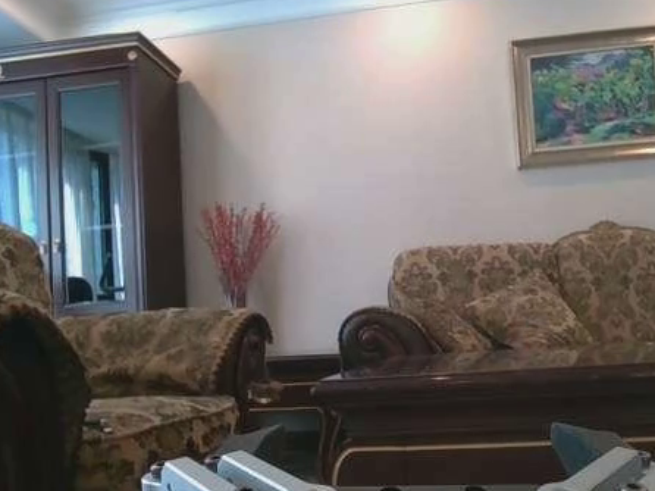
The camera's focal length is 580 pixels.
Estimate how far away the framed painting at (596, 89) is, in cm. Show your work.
Real size: about 63.4 cm
Endpoints: (591, 33), (603, 158)
Size in pixels = sqrt((603 - 591)^2 + (158 - 33)^2) = 126 px
Distance = focal length * real size / size in pixels = 580 * 63.4 / 126 = 291.8 cm
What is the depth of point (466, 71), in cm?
295.3
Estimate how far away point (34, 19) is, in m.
3.075
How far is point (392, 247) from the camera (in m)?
2.947
